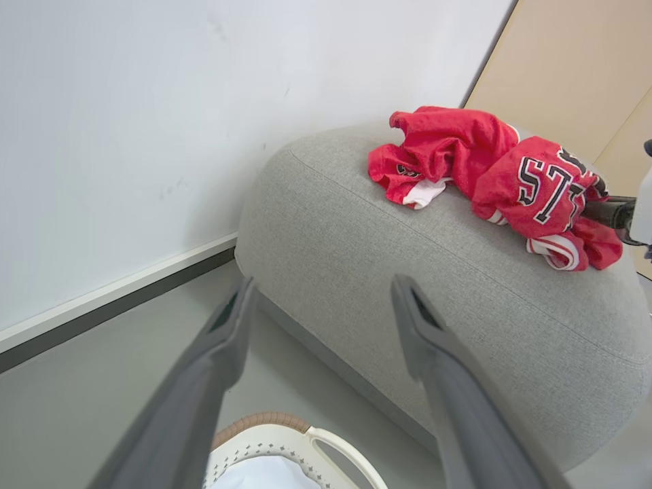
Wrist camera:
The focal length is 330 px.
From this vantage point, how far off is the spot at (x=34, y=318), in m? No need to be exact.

approx. 0.42 metres

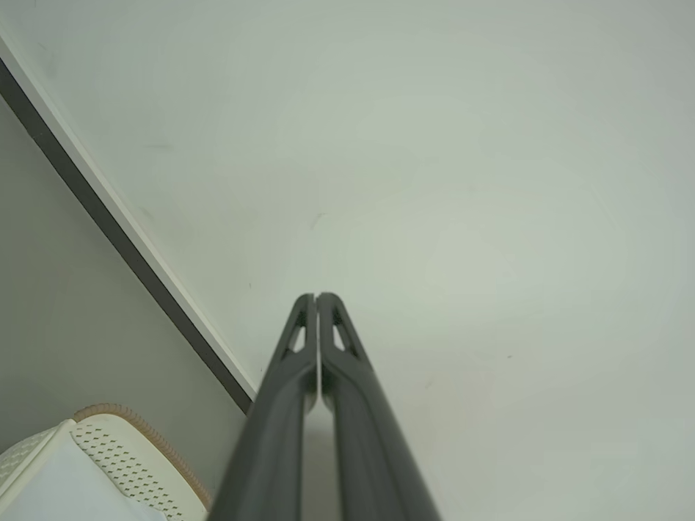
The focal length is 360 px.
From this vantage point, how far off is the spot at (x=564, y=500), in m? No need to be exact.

approx. 0.94 metres

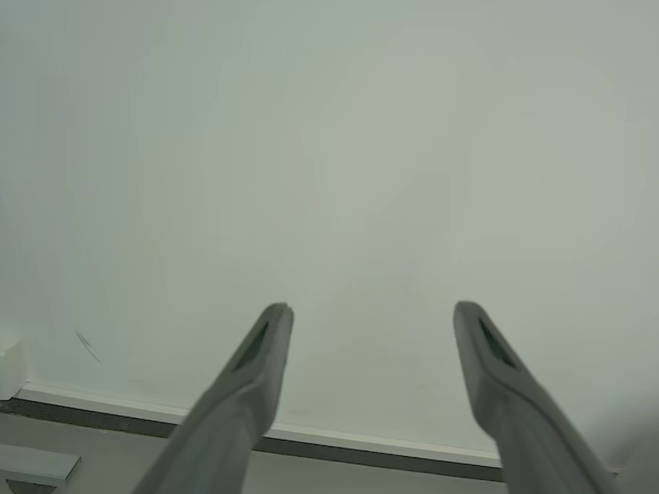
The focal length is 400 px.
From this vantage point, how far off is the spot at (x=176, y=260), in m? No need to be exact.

approx. 0.60 metres

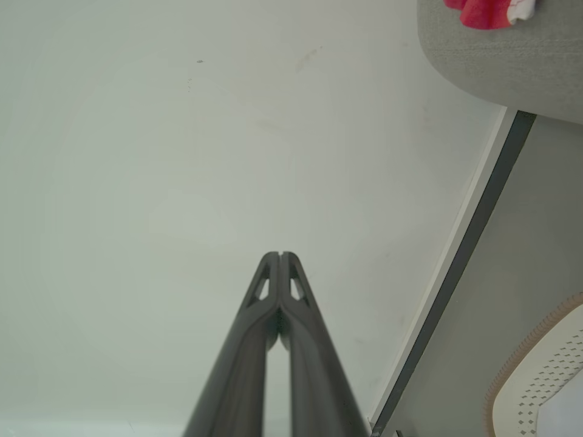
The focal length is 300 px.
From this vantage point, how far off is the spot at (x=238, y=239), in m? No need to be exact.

approx. 0.61 metres

